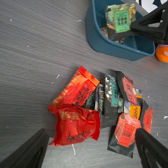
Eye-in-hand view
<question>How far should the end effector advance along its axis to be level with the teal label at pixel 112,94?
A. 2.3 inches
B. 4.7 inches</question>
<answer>B</answer>
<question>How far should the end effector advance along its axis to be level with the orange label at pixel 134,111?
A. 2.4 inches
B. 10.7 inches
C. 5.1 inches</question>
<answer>C</answer>
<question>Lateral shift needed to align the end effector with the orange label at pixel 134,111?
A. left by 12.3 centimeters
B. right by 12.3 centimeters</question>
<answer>B</answer>
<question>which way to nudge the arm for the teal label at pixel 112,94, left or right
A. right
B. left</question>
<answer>A</answer>
